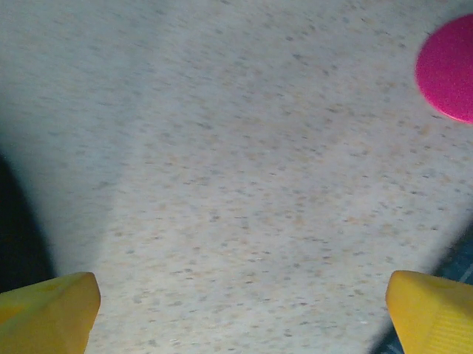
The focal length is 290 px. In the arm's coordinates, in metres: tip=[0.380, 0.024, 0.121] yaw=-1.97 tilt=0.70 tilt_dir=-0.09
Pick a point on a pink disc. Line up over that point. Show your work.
Pink disc: at (448, 70)
Spot straight below the gripper: (281, 261)
Gap right in the picture ≈ 0.113 m
Gap up in the picture ≈ 0.120 m
Picture right, in the arm's axes = (cos(yaw), sin(yaw)) = (cos(-1.97), sin(-1.97)) = (-0.389, -0.921)
Picture up, in the arm's axes = (-sin(yaw), cos(yaw)) = (0.921, -0.389)
Move = gap right × picture right + gap up × picture up = 0.113 × (-0.389, -0.921) + 0.120 × (0.921, -0.389) = (0.067, -0.151) m
New position = tip + move = (0.380, 0.024) + (0.067, -0.151) = (0.447, -0.127) m
Distance to move = √(0.067² + (-0.151)²) = 0.165 m
Lined up to begin with (within 0.02 m)? 0.165 ≥ 0.02, so no
